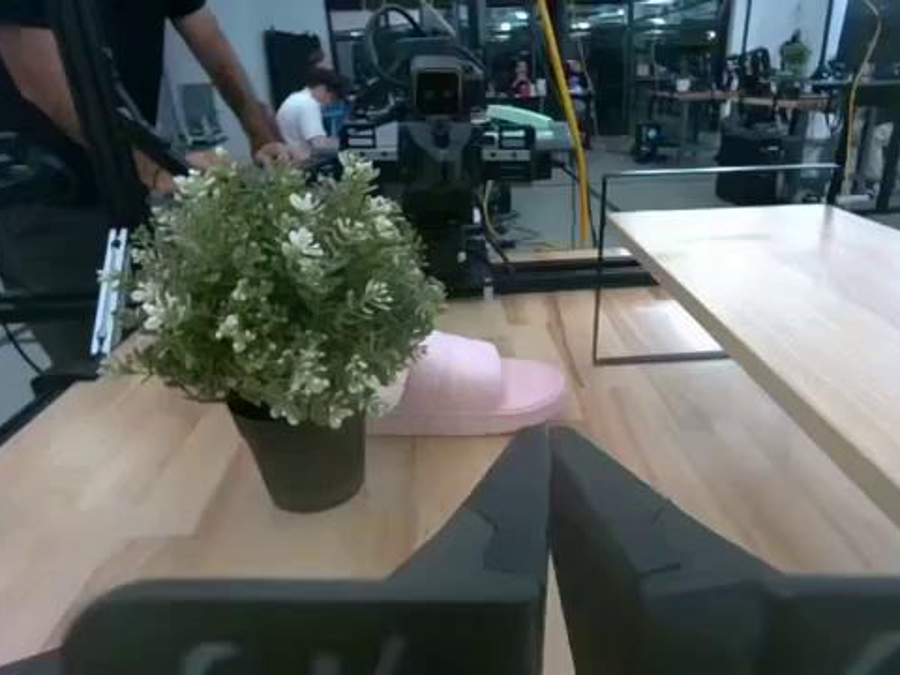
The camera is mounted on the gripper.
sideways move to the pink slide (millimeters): 24 to the left
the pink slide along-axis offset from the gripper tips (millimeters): 326
